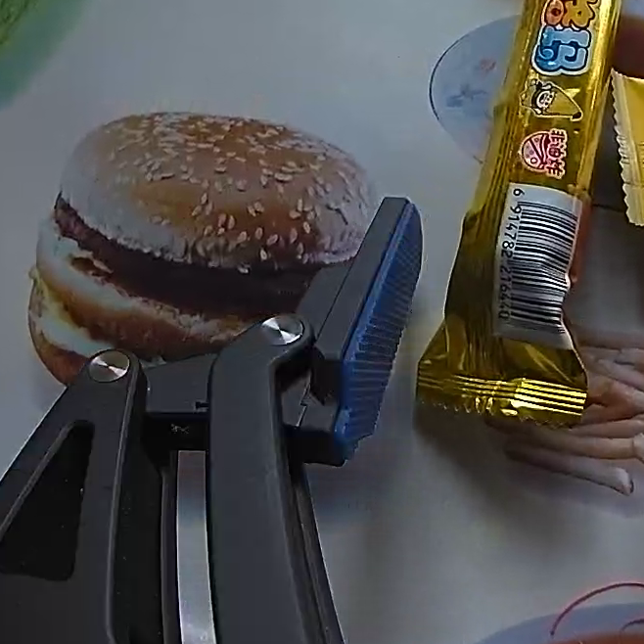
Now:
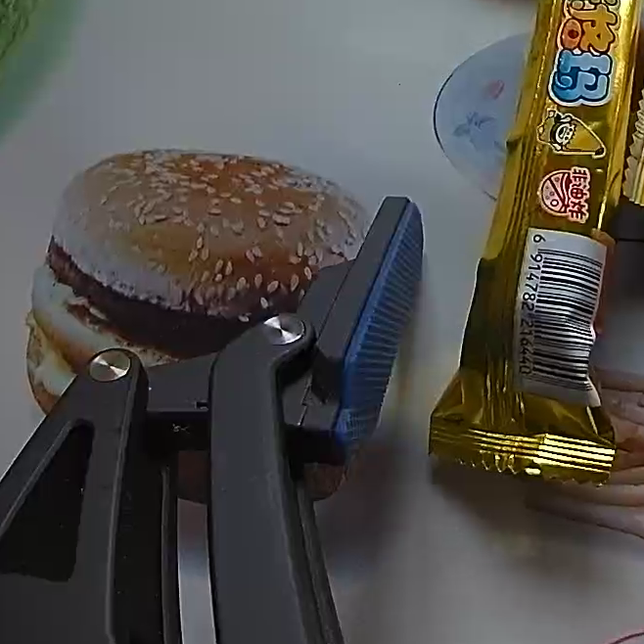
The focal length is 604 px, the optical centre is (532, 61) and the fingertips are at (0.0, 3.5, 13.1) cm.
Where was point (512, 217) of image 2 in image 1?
[495, 174]
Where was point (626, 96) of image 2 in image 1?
[606, 70]
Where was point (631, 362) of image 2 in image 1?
[609, 320]
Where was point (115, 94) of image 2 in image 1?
[125, 59]
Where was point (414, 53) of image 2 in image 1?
[408, 31]
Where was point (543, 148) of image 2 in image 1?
[525, 112]
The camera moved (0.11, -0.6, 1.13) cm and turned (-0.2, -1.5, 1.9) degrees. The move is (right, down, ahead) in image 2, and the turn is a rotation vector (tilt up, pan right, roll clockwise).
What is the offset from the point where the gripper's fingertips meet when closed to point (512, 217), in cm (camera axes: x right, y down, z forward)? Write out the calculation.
In image 1: (495, 174)
Lens distortion: small
With the camera's turn undone = (495, 174) rotated by (0.2, 1.5, -1.9) degrees = (515, 173)
Shift in y = 173 - 217 = -44 px
Pixels from centre = 173 - 61 = 112 px
Depth = (focal length × move down - pixels from centre × move ahead) / shift = (604 × (-0.6) - 112 × 1.13) / (-44) = (-362.4 - 126.56) / (-44) = -488.96 / (-44) = 11.1 cm
Right of the camera = (x - centre x) × depth / focal length = (512 - 532) × 11.1 / 604 = -0.4 cm
Down from the camera = (y - centre y) × depth / focal length = (217 - 61) × 11.1 / 604 = 2.9 cm
Offset = (right, down, depth) - fingertips = (-0.4, 2.9, 11.1) - (0.0, 3.5, 13.1) = (-0.4, -0.6, -2.0) cm
If I closed now, would that point be between the fingertips? maybe
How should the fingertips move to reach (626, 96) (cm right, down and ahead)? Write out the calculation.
In image 1: (606, 70)
Lens distortion: small
With the camera's turn undone = (606, 70) rotated by (0.2, 1.5, -1.9) degrees = (622, 65)
Shift in y = 65 - 96 = -31 px
Pixels from centre = 65 - 61 = 4 px
Depth = (focal length × move down - pixels from centre × move ahead) / shift = (604 × (-0.6) - 4 × 1.13) / (-31) = (-362.4 - 4.52) / (-31) = -366.92 / (-31) = 11.8 cm
Right of the camera = (x - centre x) × depth / focal length = (626 - 532) × 11.8 / 604 = 1.8 cm
Down from the camera = (y - centre y) × depth / focal length = (96 - 61) × 11.8 / 604 = 0.7 cm
Offset = (right, down, depth) - fingertips = (1.8, 0.7, 11.8) - (0.0, 3.5, 13.1) = (1.8, -2.8, -1.3) cm
If I closed now, would that point be between the fingertips? no
